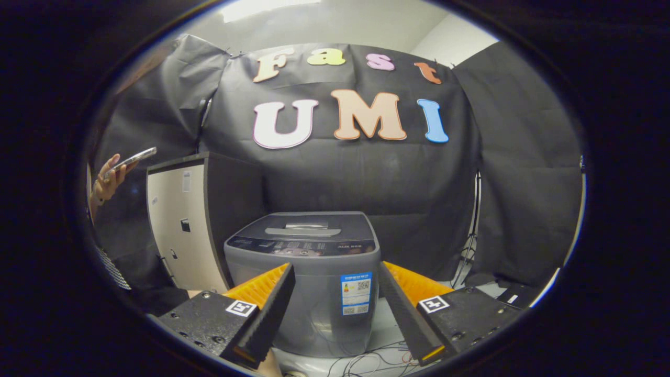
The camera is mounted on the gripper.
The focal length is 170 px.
Please tell me whether the point at (224, 261) or the point at (312, 205) is farther from the camera.
Answer:
The point at (312, 205)
What is the distance between the camera and the point at (437, 116)?
Answer:
75.8 centimeters
For this image, determine the depth of the point at (408, 152).
Answer:
74.1 centimeters
Estimate depth: the point at (420, 80).
Answer:
76.6 centimeters
Please report the distance between the lens and the point at (390, 197).
Answer:
73.7 centimeters
Let me check the distance from the point at (456, 160) to the point at (312, 205).
Answer:
80.6 centimeters
Camera-to-point at (456, 160) range?
Answer:
76.2 centimeters
